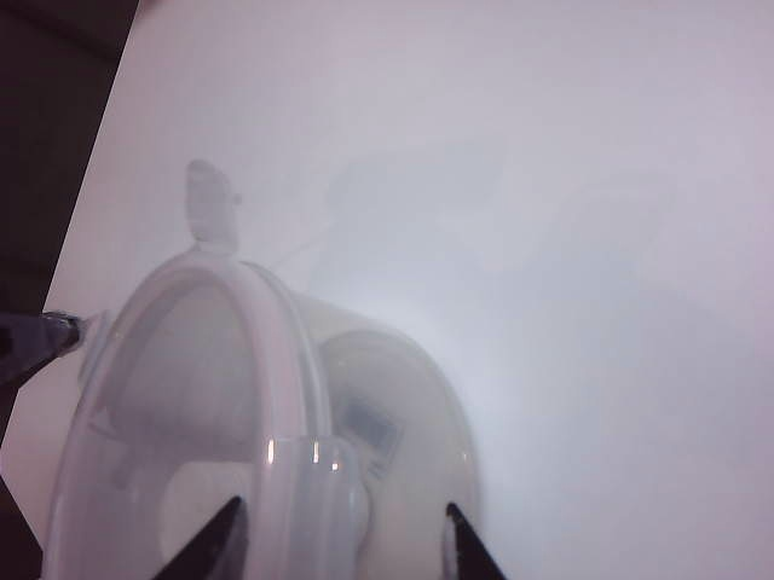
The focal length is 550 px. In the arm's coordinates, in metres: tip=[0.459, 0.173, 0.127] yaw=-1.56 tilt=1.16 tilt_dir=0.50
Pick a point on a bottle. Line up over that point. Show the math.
Bottle: pixel (376, 428)
Spot straight below the gripper: (595, 512)
Gap right in the picture ≈ -0.080 m
Gap up in the picture ≈ 0.028 m
Picture right, in the arm's axes = (cos(yaw), sin(yaw)) = (cos(-1.56), sin(-1.56)) = (0.011, -1.000)
Picture up, in the arm's axes = (-sin(yaw), cos(yaw)) = (1.000, 0.011)
Move = gap right * picture right + gap up * picture up = -0.080 * (0.011, -1.000) + 0.028 * (1.000, 0.011) = (0.027, 0.080) m
Target = tip + move = (0.459, 0.173) + (0.027, 0.080) = (0.486, 0.253) m
Distance to move = sqrt(0.027^2 + 0.080^2) = 0.084 m
Lined up to begin with (within 0.02 m)? 0.084 >= 0.02, so no
